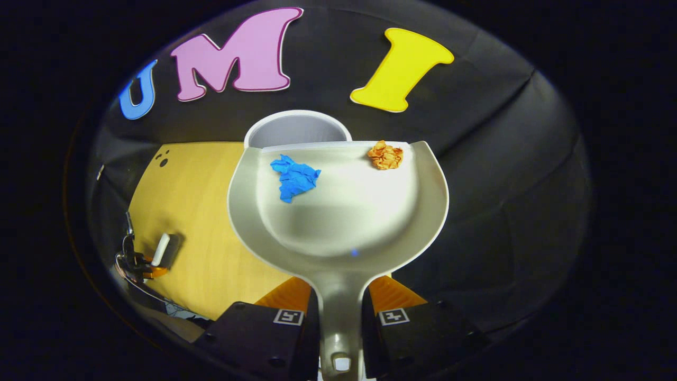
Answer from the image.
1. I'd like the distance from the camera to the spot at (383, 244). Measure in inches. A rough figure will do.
6
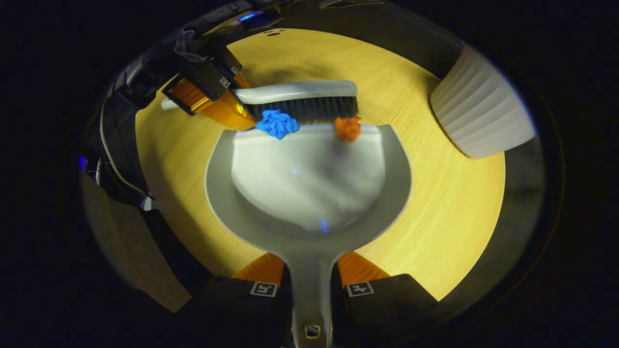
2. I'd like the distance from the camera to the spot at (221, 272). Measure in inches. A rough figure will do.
7
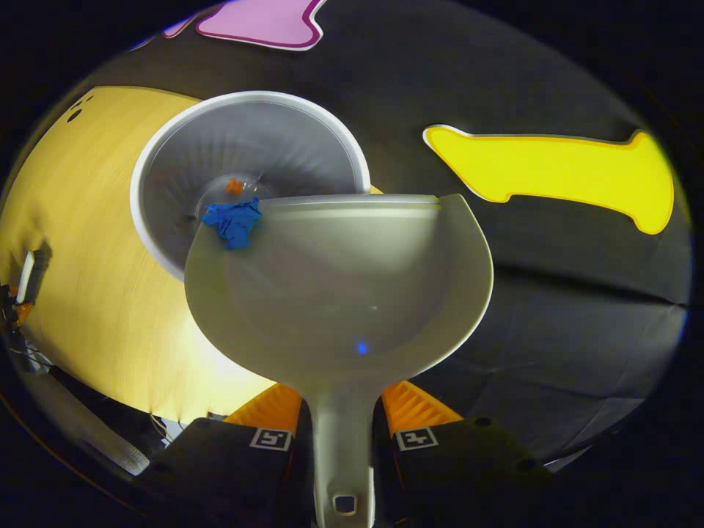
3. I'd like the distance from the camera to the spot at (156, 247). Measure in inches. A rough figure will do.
5
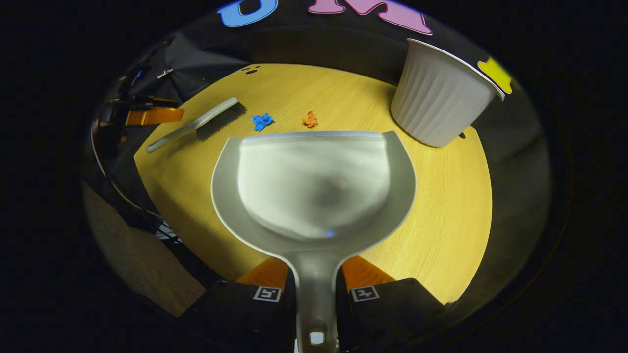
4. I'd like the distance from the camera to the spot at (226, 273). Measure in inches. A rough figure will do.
7
